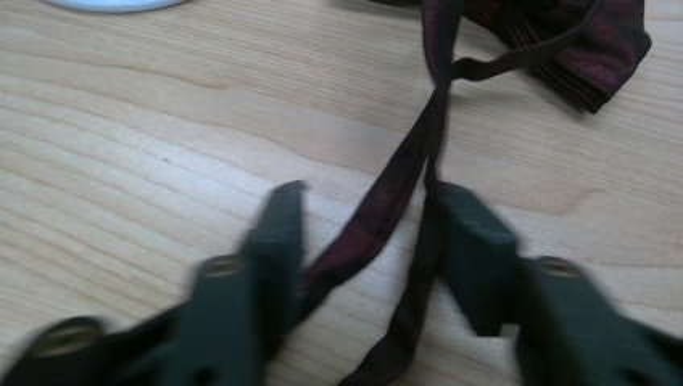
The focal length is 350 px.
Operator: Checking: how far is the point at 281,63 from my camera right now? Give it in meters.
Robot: It's 0.133 meters away.
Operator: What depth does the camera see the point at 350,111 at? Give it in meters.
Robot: 0.126 meters, roughly.
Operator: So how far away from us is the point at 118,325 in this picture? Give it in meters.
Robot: 0.102 meters from the camera.
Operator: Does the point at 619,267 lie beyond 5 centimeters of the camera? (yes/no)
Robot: Yes
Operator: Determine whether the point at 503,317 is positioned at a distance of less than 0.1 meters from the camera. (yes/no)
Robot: Yes
